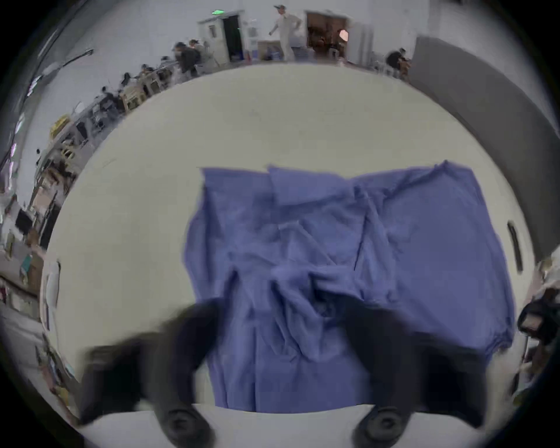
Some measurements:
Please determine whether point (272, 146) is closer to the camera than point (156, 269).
no
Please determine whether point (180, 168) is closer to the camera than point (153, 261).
no
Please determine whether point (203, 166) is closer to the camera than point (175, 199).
no
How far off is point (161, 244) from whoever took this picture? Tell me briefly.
About 21.7 cm.
